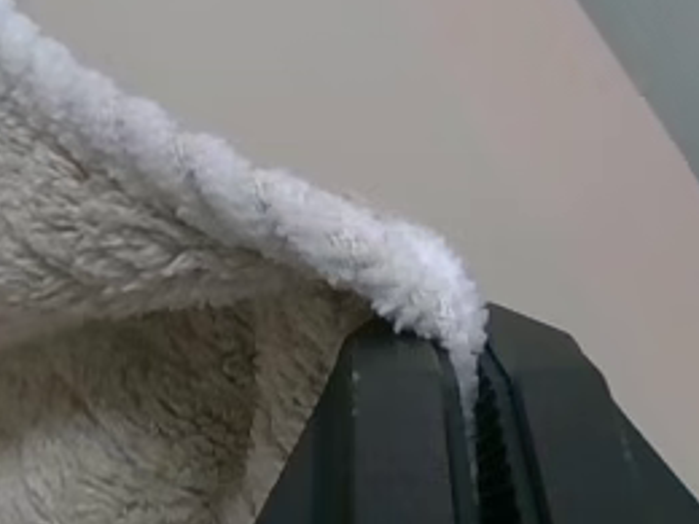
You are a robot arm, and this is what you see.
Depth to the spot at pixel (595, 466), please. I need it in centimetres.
7.2
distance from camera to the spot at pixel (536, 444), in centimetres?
7.2
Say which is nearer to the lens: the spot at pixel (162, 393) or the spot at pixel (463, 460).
spot at pixel (463, 460)
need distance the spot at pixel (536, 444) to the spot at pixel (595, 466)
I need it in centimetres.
0.4
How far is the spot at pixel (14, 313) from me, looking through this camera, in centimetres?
9.2
